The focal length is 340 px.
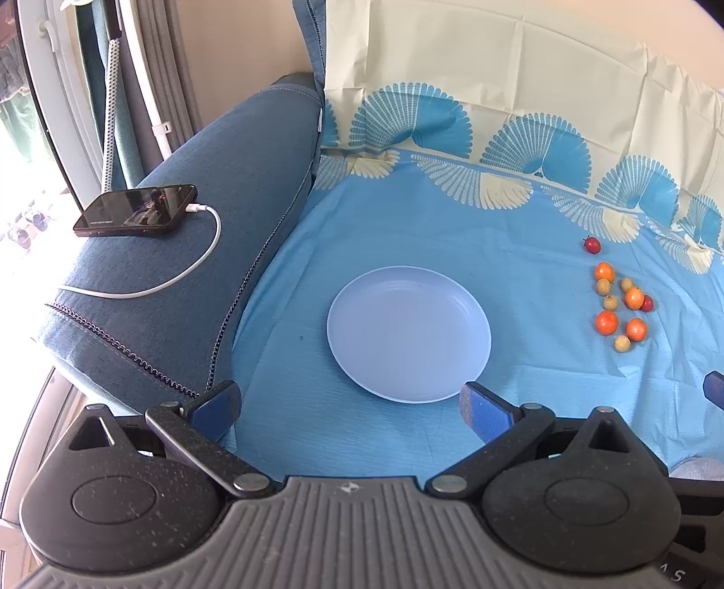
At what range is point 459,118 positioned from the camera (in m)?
0.584

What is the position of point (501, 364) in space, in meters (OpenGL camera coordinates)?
(0.183, -0.075, -0.381)

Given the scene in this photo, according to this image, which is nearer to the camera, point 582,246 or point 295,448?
point 295,448

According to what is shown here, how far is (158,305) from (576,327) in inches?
20.61

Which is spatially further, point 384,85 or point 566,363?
point 384,85

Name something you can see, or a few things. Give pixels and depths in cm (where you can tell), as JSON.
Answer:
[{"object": "pale blue plate", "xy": [407, 331], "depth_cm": 40.7}, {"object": "phone", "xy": [136, 211], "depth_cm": 30.1}, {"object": "white charging cable", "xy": [181, 277]}]

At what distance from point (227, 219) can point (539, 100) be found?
63.4 centimetres

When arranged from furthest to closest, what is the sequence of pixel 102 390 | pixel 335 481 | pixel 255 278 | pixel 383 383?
1. pixel 255 278
2. pixel 383 383
3. pixel 102 390
4. pixel 335 481

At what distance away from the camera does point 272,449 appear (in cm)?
32.3

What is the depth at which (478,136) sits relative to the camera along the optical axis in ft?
1.971

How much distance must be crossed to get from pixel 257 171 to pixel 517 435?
1.490 ft

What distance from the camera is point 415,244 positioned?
1.681 ft

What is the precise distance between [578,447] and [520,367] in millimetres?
349

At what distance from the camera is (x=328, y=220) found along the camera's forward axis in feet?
1.772

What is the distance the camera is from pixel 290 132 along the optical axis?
0.523 metres

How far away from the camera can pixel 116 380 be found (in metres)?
0.226

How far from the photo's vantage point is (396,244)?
1.681 feet

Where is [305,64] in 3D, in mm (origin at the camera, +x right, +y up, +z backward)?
(-125, 634, -724)
